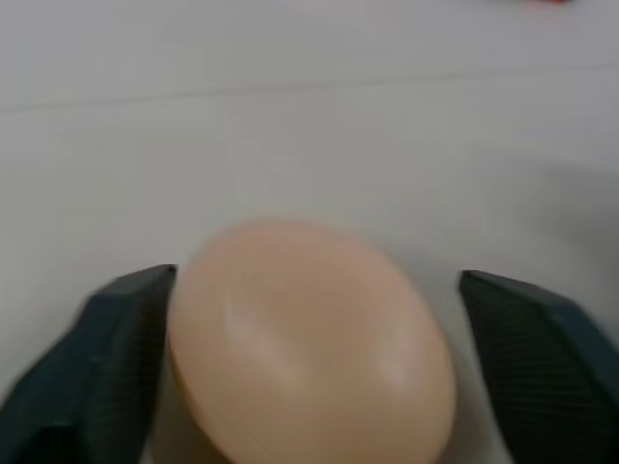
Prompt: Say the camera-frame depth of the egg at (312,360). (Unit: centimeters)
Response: 7.0 centimeters.

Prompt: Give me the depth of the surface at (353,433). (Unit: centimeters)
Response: 6.8 centimeters from the camera.

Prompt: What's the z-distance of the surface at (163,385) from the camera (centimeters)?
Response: The depth is 8.6 centimeters.

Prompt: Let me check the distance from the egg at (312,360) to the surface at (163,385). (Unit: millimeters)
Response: Roughly 33 millimeters.

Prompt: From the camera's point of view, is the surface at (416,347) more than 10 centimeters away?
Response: No

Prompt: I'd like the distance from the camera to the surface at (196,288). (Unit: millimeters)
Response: The camera is 83 millimeters from the surface at (196,288).

